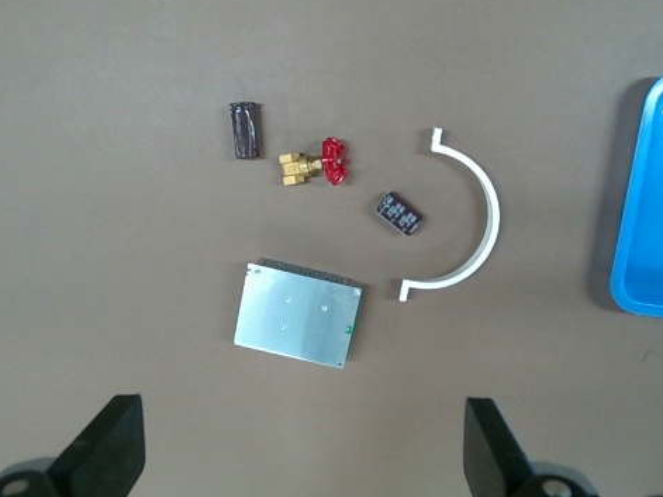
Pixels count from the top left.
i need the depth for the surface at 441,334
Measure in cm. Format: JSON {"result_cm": 65.2}
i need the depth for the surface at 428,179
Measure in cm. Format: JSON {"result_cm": 61.6}
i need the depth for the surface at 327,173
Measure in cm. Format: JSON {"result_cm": 58.1}
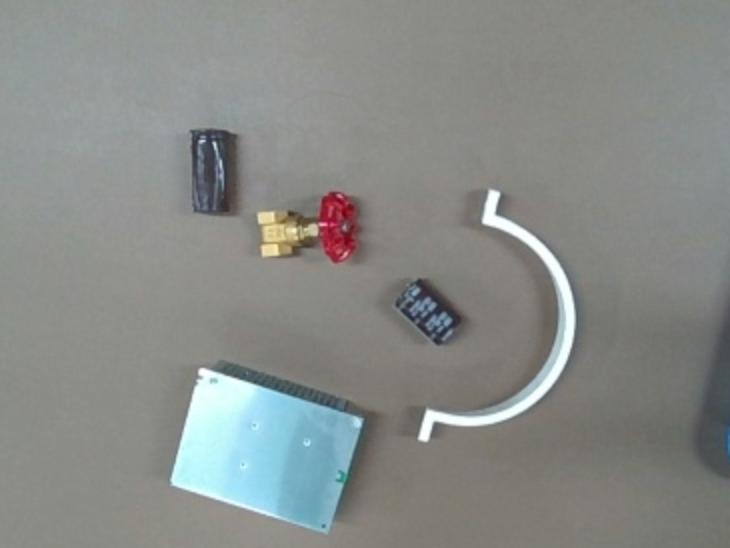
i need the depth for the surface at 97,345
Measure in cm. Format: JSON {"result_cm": 62.4}
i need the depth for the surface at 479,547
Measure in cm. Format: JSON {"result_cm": 62.1}
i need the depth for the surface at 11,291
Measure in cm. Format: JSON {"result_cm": 62.3}
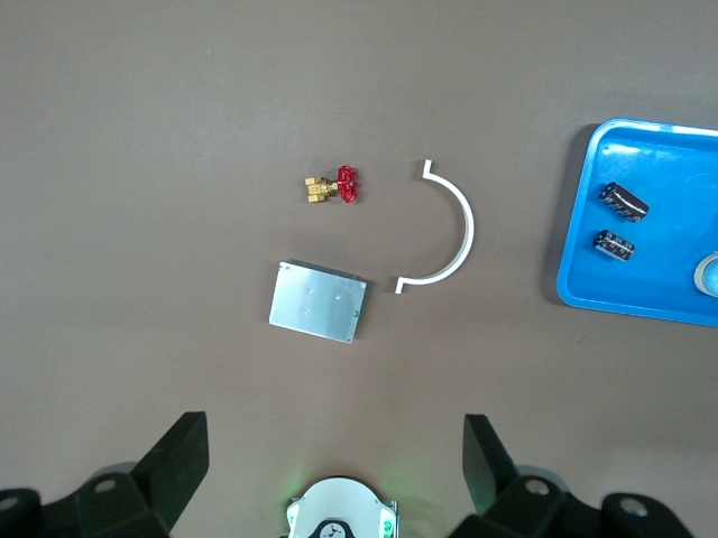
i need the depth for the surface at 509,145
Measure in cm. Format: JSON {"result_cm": 61.6}
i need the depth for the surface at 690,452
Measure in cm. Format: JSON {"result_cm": 70.1}
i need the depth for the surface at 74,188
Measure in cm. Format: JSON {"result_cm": 66.5}
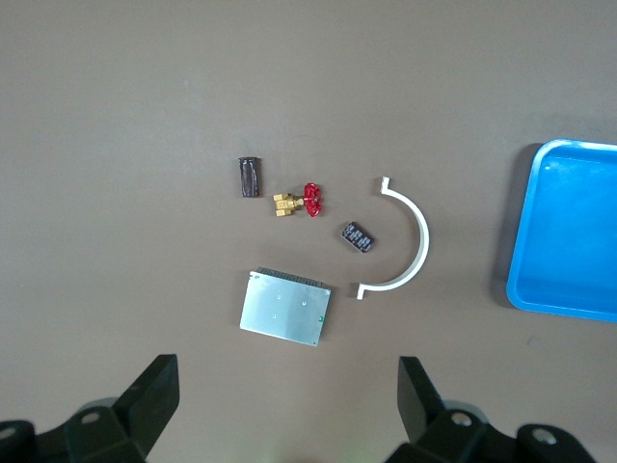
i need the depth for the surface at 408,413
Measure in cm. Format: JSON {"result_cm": 13.2}
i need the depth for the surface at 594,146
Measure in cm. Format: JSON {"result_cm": 53.6}
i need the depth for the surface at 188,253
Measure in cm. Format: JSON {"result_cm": 62.8}
